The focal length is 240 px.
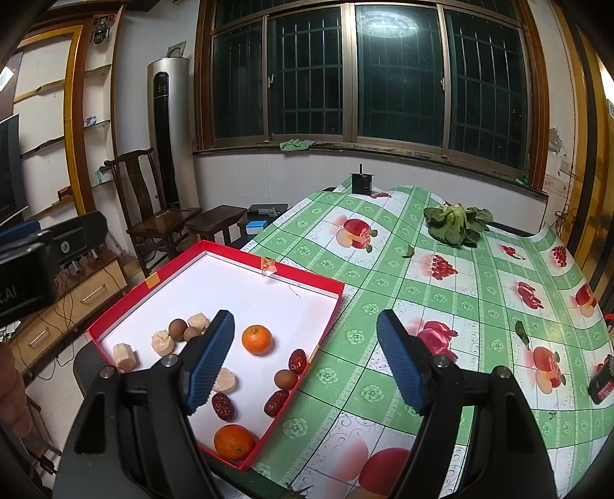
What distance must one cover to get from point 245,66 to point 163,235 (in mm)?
1467

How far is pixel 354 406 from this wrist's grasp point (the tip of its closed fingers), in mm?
136

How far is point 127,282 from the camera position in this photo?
1337mm

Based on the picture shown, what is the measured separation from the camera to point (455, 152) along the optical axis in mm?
1129

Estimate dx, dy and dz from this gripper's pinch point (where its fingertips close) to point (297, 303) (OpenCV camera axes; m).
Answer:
(-0.010, 0.031, 0.188)

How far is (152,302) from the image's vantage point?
0.29 m

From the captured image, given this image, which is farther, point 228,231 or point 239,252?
point 228,231

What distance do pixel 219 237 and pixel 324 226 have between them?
4.703ft

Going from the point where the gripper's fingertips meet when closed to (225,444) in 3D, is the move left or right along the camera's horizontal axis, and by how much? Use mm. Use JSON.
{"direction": "left", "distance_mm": 62}

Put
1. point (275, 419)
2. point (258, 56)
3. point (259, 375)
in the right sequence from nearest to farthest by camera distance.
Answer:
1. point (275, 419)
2. point (259, 375)
3. point (258, 56)

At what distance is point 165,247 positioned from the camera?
133.0cm

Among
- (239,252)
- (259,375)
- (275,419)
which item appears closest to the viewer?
(275,419)

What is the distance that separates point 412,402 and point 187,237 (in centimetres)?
167.2

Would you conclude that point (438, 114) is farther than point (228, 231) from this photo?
No

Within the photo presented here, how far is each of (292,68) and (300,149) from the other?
28.83 inches

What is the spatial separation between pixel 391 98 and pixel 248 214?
119.5 cm

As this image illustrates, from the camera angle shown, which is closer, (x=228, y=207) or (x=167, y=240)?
(x=167, y=240)

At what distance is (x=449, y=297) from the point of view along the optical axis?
320 mm

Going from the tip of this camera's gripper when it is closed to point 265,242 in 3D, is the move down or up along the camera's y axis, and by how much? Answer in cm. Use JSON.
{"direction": "up", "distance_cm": 5.6}

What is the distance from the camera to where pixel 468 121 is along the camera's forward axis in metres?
1.07

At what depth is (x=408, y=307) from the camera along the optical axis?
31.0cm

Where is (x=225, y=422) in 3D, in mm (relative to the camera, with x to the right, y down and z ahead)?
(-72, 155, 167)

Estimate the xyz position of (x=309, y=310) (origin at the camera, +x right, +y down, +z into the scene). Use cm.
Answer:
(0.6, 7.5, 30.6)

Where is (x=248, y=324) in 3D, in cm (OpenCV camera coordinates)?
(-6.9, 8.8, 27.9)

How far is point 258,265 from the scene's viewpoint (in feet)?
1.19

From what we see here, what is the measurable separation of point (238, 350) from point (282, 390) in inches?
2.88

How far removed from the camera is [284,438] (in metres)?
0.16
